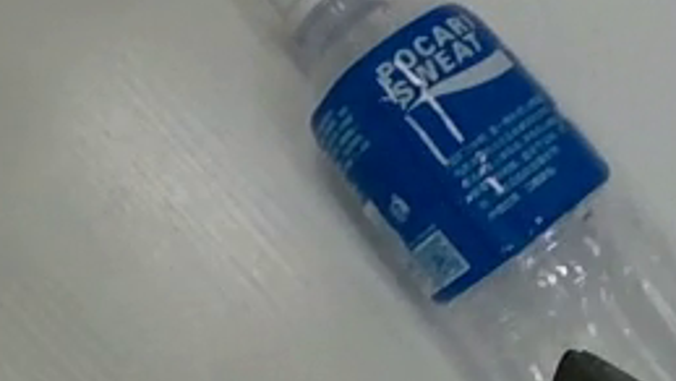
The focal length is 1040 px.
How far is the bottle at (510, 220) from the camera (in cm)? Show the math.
Physical size ~ 6.3 cm
Opposite edges: (416, 291), (597, 155)
Apparent size = sqrt((597 - 416)**2 + (291 - 155)**2) = 226 px
Distance from the camera = focal length * physical size / apparent size = 1040 * 6.3 / 226 = 29.0 cm
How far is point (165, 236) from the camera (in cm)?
33.3
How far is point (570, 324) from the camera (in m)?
0.325
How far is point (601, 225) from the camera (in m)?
0.322
